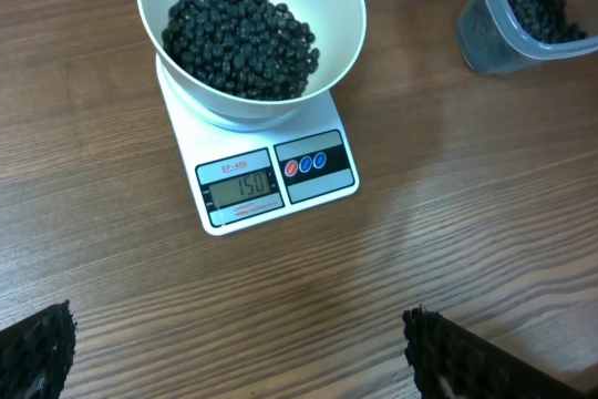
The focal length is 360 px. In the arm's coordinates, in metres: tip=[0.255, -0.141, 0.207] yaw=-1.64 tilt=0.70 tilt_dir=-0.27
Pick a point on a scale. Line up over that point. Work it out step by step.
Scale: pixel (266, 173)
Spot straight below the gripper: (206, 297)
Gap right in the picture ≈ 0.048 m
Gap up in the picture ≈ 0.106 m
Picture right, in the arm's axes = (cos(yaw), sin(yaw)) = (cos(-1.64), sin(-1.64)) = (-0.069, -0.998)
Picture up, in the arm's axes = (-sin(yaw), cos(yaw)) = (0.998, -0.069)
Move = gap right · picture right + gap up · picture up = 0.048 · (-0.069, -0.998) + 0.106 · (0.998, -0.069) = (0.102, -0.055) m
Goal = tip + move = (0.255, -0.141) + (0.102, -0.055) = (0.357, -0.196) m
Distance to move = √(0.102² + (-0.055)²) = 0.116 m
Lined up before moving (within 0.02 m)? 0.116 ≥ 0.02, so no
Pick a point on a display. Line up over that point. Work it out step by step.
Display: pixel (249, 186)
Spot straight below the gripper: (206, 297)
Gap right in the picture ≈ 0.034 m
Gap up in the picture ≈ 0.094 m
Picture right, in the arm's axes = (cos(yaw), sin(yaw)) = (cos(-1.64), sin(-1.64)) = (-0.069, -0.998)
Picture up, in the arm's axes = (-sin(yaw), cos(yaw)) = (0.998, -0.069)
Move = gap right · picture right + gap up · picture up = 0.034 · (-0.069, -0.998) + 0.094 · (0.998, -0.069) = (0.091, -0.040) m
Goal = tip + move = (0.255, -0.141) + (0.091, -0.040) = (0.346, -0.181) m
Distance to move = √(0.091² + (-0.040)²) = 0.099 m
Lined up before moving (within 0.02 m)? 0.099 ≥ 0.02, so no
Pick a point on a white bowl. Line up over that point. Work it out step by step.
White bowl: pixel (334, 18)
Spot straight below the gripper: (206, 297)
Gap right in the picture ≈ 0.095 m
Gap up in the picture ≈ 0.228 m
Picture right, in the arm's axes = (cos(yaw), sin(yaw)) = (cos(-1.64), sin(-1.64)) = (-0.069, -0.998)
Picture up, in the arm's axes = (-sin(yaw), cos(yaw)) = (0.998, -0.069)
Move = gap right · picture right + gap up · picture up = 0.095 · (-0.069, -0.998) + 0.228 · (0.998, -0.069) = (0.221, -0.111) m
Goal = tip + move = (0.255, -0.141) + (0.221, -0.111) = (0.476, -0.252) m
Distance to move = √(0.221² + (-0.111)²) = 0.247 m
Lined up before moving (within 0.02 m)? 0.247 ≥ 0.02, so no
